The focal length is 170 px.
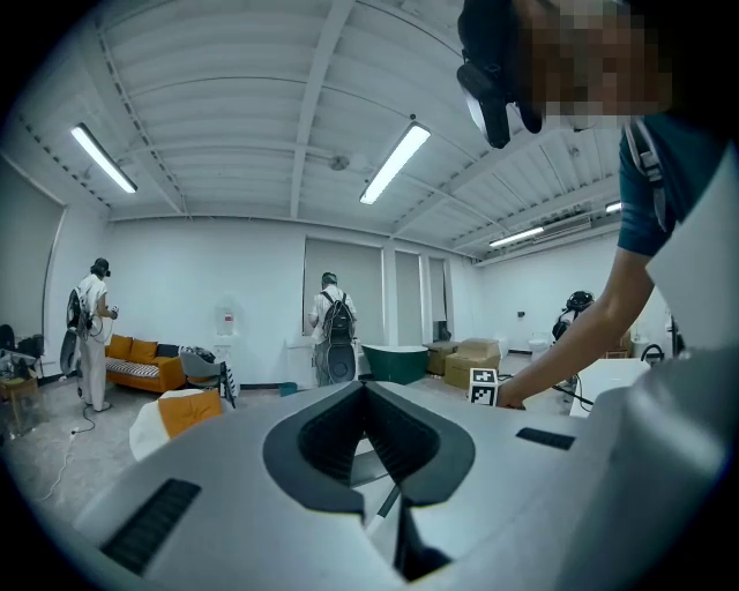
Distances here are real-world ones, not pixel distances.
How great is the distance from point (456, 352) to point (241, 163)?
13.789ft

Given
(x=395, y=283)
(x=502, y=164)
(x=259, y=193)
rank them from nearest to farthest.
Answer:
(x=502, y=164) < (x=259, y=193) < (x=395, y=283)

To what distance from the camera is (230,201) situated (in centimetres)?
212.9

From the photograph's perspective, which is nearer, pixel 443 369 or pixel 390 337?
pixel 443 369

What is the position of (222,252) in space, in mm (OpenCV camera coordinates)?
(-2307, -699, 2263)

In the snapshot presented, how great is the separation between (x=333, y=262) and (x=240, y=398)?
2655 mm

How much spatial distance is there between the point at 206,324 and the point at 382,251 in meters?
3.428

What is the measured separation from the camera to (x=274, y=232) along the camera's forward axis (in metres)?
2.664

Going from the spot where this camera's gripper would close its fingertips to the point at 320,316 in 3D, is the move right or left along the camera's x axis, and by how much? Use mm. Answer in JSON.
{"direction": "left", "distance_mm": 532}

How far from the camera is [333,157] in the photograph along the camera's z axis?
134.2 cm

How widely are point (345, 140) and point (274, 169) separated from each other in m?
0.959

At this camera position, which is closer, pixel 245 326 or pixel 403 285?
pixel 245 326

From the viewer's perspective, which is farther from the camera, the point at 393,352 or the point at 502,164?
the point at 393,352

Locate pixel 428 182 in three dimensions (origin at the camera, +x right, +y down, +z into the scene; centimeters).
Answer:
(85.5, -157.5, 210.2)

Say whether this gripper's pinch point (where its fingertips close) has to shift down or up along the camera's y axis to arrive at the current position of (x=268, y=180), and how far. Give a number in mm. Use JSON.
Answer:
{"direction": "up", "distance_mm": 1591}

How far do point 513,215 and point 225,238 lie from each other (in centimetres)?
514.5

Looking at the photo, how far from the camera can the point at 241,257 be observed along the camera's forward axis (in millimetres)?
2405

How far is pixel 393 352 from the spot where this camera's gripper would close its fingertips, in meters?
2.595

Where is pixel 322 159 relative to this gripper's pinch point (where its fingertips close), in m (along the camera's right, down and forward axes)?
(-0.523, -1.629, 1.571)

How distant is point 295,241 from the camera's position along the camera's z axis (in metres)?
2.815

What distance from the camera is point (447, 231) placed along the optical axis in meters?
3.527

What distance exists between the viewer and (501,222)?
2832 mm

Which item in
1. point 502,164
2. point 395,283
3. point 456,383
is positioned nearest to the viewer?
point 502,164

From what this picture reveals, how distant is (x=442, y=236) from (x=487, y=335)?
317.2 cm

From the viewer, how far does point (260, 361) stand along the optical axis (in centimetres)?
237.8

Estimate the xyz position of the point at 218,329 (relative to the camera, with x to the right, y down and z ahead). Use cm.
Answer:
(-209.4, 47.5, 200.1)

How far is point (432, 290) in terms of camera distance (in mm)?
4143
